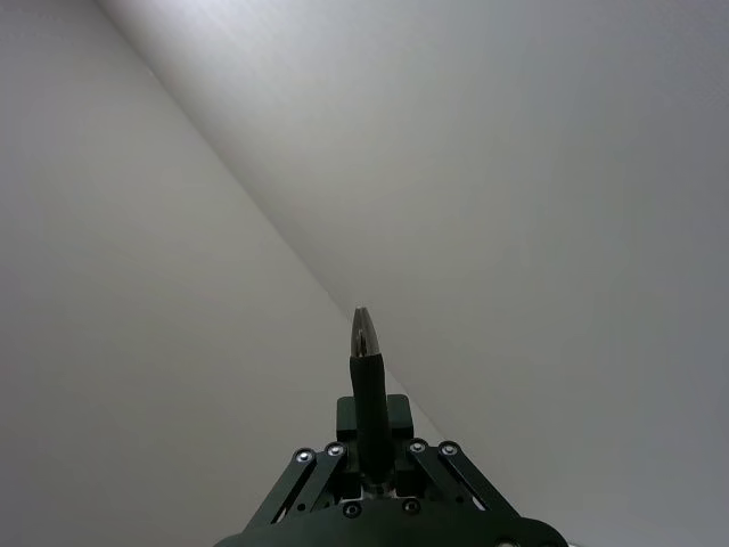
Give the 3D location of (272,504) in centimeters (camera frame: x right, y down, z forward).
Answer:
(-2.5, 6.5, 12.6)

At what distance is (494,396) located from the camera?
58.2 centimetres

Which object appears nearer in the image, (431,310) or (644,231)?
(644,231)

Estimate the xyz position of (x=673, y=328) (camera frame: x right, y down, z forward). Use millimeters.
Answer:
(228, 40, 325)

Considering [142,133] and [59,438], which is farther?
[142,133]

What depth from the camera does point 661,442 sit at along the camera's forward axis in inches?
15.73

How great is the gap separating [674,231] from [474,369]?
0.341 m

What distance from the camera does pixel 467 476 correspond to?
5.32 inches

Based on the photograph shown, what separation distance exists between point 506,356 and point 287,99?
1.305 ft

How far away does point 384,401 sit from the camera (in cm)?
14.9

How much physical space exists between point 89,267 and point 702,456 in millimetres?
835

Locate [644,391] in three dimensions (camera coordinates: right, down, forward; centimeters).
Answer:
(24.1, 10.1, 38.1)

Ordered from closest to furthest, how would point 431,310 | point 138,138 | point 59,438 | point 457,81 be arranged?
point 457,81 < point 431,310 < point 59,438 < point 138,138

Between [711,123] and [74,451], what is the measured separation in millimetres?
801

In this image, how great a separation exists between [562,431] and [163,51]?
0.853m

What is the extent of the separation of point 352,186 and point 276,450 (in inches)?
18.17

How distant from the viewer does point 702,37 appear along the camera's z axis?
0.217 meters

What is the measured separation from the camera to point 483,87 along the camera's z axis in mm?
324

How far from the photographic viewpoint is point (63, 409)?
655 mm

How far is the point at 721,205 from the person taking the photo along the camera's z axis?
254 mm

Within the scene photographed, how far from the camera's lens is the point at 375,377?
0.148m

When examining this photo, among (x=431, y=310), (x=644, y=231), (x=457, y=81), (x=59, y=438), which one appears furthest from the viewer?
(x=59, y=438)

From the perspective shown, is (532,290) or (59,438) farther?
(59,438)
